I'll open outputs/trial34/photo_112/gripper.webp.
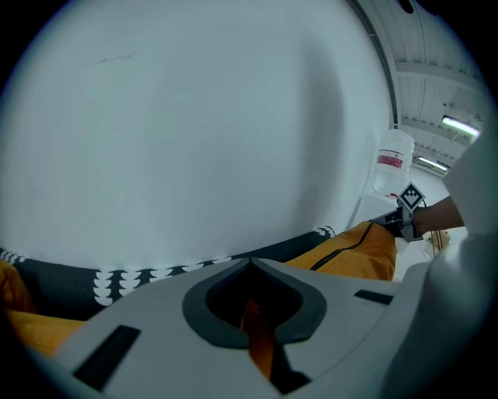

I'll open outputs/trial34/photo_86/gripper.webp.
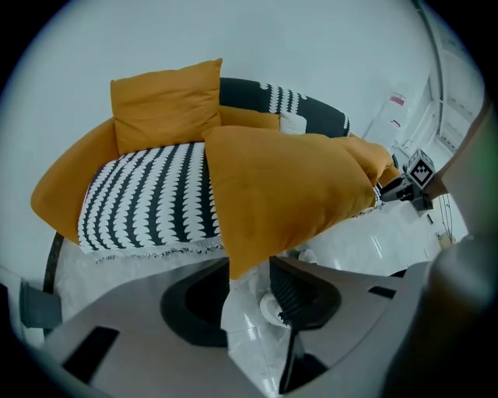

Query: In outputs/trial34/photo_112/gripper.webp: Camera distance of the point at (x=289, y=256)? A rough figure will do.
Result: about 12 inches
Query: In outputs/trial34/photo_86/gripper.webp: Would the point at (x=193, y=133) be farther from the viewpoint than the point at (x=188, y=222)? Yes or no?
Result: yes
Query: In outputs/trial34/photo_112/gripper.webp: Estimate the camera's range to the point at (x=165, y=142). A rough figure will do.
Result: about 5 inches
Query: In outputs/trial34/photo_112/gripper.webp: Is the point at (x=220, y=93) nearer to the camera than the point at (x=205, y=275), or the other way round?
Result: the point at (x=205, y=275)
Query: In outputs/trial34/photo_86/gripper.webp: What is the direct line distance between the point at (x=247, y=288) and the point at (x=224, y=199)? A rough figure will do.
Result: about 19 inches
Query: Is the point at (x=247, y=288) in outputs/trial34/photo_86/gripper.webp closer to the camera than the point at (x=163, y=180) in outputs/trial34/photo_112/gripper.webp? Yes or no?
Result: no
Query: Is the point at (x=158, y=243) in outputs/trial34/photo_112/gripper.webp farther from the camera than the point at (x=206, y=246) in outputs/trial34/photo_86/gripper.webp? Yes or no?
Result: no
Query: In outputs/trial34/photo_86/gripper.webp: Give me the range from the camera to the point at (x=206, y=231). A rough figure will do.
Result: about 10 inches
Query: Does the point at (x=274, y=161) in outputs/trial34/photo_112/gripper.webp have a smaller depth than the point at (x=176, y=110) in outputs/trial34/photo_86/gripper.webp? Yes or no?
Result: yes
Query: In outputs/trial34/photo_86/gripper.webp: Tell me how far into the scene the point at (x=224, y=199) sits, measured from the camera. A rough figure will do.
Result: about 8 inches
